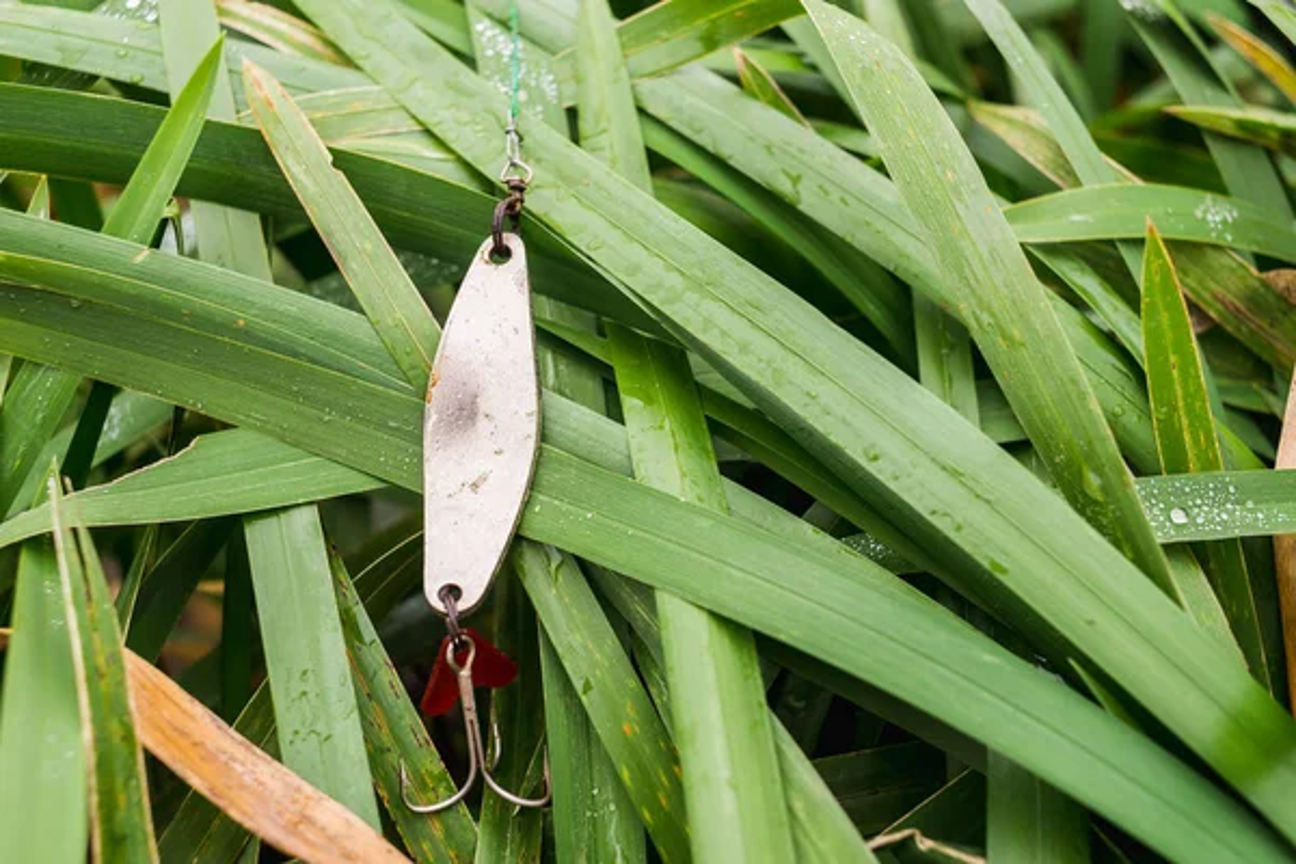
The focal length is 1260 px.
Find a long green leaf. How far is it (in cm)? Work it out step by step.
Location: (865, 214)
Edges: (644, 81), (1154, 448)
Size in the image = sqrt((1154 - 644)**2 + (448 - 81)**2) = 628 px
Actual size ~ 11.4 cm
Depth = focal length * actual size / size in the image = 1260 * 11.4 / 628 = 22.9 cm
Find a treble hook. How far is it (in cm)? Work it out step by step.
Location: (474, 744)
Edges: (459, 633), (471, 789)
Size in the image = sqrt((471 - 459)**2 + (789 - 633)**2) = 156 px
Actual size ~ 2.5 cm
Depth = focal length * actual size / size in the image = 1260 * 2.5 / 156 = 20.2 cm
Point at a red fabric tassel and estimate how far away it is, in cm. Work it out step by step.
Location: (482, 672)
Edges: (420, 703), (504, 653)
Size in the image = sqrt((504 - 420)**2 + (703 - 653)**2) = 98 px
Actual size ~ 1.6 cm
Depth = focal length * actual size / size in the image = 1260 * 1.6 / 98 = 20.6 cm
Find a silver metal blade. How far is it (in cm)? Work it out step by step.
Location: (480, 428)
Edges: (459, 610), (506, 234)
Size in the image = sqrt((506 - 459)**2 + (610 - 234)**2) = 379 px
Actual size ~ 6.0 cm
Depth = focal length * actual size / size in the image = 1260 * 6.0 / 379 = 19.9 cm
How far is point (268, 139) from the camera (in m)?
0.211
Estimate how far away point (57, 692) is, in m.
0.179
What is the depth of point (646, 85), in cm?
24.3
